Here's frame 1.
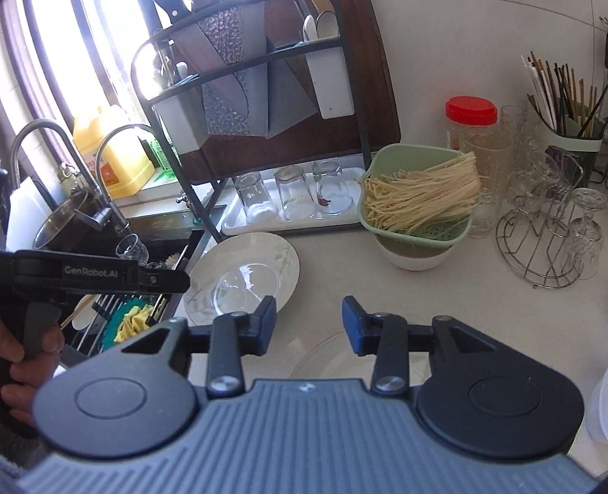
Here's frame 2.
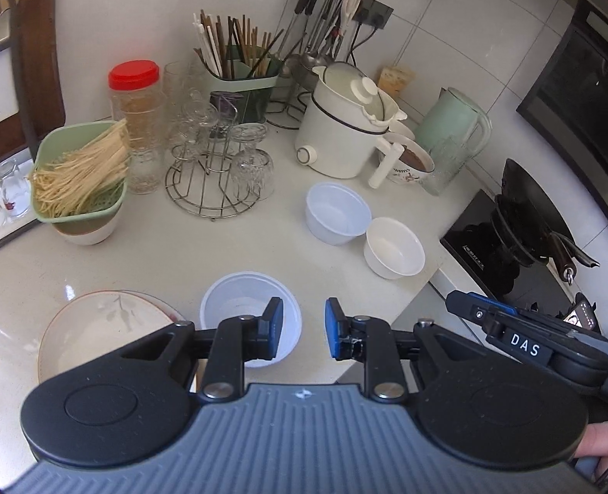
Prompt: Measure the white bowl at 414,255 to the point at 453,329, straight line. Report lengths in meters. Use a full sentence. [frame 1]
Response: In the real scene, the white bowl at 414,255 and the point at 453,329 are separated by 0.243 meters, point to point.

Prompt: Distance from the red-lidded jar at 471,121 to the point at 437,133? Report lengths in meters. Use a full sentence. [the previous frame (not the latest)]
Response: In the real scene, the point at 437,133 and the red-lidded jar at 471,121 are separated by 0.110 meters, point to point.

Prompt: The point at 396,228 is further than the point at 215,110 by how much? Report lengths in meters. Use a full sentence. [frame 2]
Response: Along the optical axis, the point at 396,228 lies beyond the point at 215,110 by 0.112 meters.

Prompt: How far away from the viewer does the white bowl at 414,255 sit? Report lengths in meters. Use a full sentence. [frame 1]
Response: The image puts the white bowl at 414,255 at a depth of 0.309 meters.

